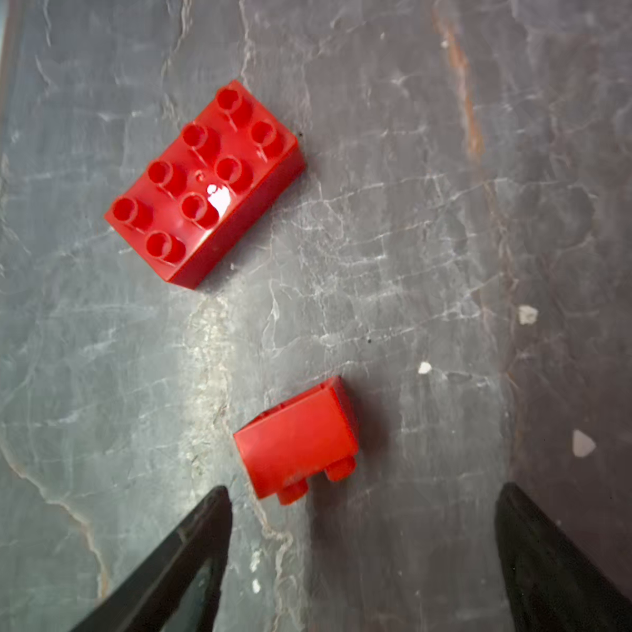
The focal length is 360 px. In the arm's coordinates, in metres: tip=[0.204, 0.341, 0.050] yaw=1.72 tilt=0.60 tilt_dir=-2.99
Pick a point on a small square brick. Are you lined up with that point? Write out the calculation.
Small square brick: at (295, 440)
Where the gripper would land if lowered straight down: (353, 468)
Error right in the image ≈ -0.016 m
Error up in the image ≈ 0.016 m
Image right, in the arm's axes = (cos(yaw), sin(yaw)) = (cos(1.72), sin(1.72)) = (-0.149, 0.989)
Image up, in the arm's axes = (-sin(yaw), cos(yaw)) = (-0.989, -0.149)
Move = error right · image right + error up · image up = -0.016 · (-0.149, 0.989) + 0.016 · (-0.989, -0.149) = (-0.013, -0.018) m
Goal = tip + move = (0.204, 0.341) + (-0.013, -0.018) = (0.191, 0.323) m
Distance to move = √((-0.013)² + (-0.018)²) = 0.022 m
Lined up (within 0.02 m)? 0.022 ≥ 0.02, so no
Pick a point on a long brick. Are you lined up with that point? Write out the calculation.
Long brick: at (206, 183)
Where the gripper would land if lowered straight down: (353, 468)
Error right in the image ≈ -0.050 m
Error up in the image ≈ 0.092 m
Image right, in the arm's axes = (cos(yaw), sin(yaw)) = (cos(1.72), sin(1.72)) = (-0.149, 0.989)
Image up, in the arm's axes = (-sin(yaw), cos(yaw)) = (-0.989, -0.149)
Move = error right · image right + error up · image up = -0.050 · (-0.149, 0.989) + 0.092 · (-0.989, -0.149) = (-0.084, -0.063) m
Goal = tip + move = (0.204, 0.341) + (-0.084, -0.063) = (0.120, 0.278) m
Distance to move = √((-0.084)² + (-0.063)²) = 0.105 m
Lined up (within 0.02 m)? 0.105 ≥ 0.02, so no
